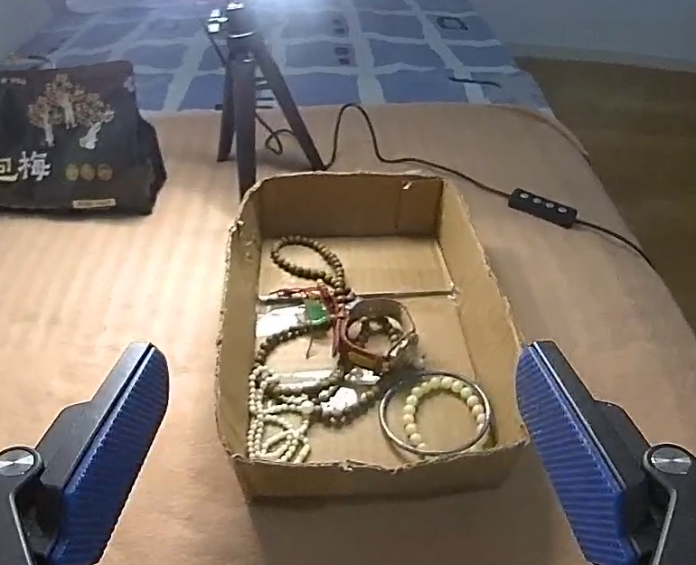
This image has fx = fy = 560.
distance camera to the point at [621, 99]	152 centimeters
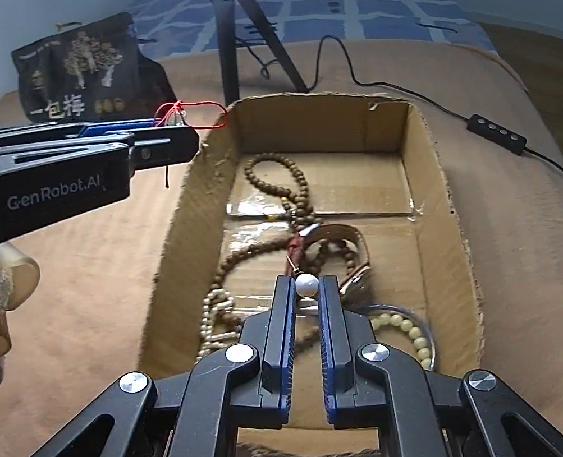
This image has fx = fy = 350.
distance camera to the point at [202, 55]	50 centimeters
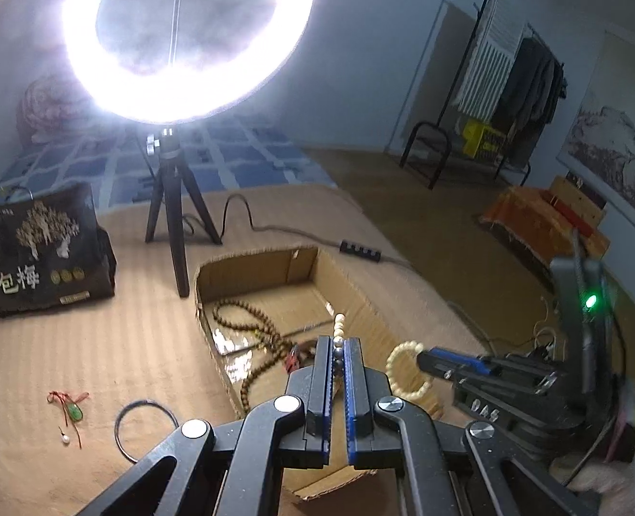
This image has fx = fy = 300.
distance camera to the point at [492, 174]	263 centimeters
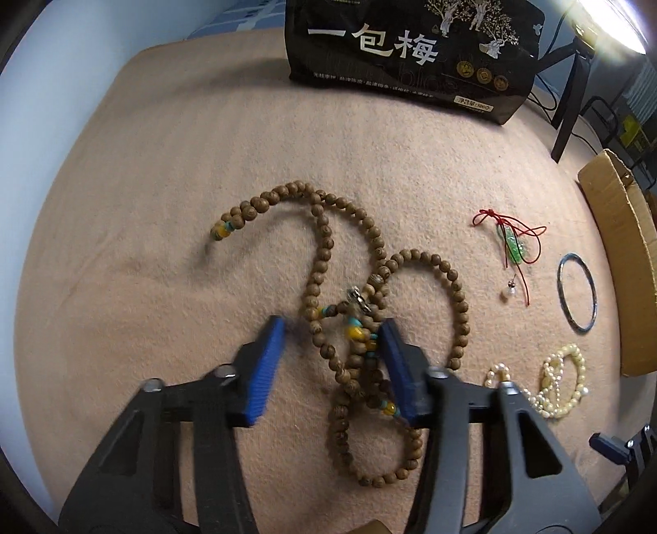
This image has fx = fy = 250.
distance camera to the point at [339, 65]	17 centimeters
